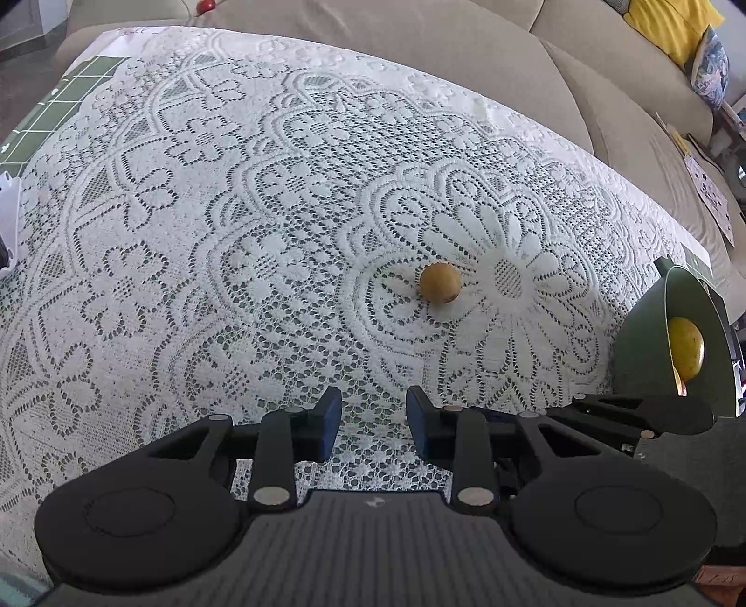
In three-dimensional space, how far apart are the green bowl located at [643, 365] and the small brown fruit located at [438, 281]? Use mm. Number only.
176

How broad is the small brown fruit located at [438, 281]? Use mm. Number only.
27

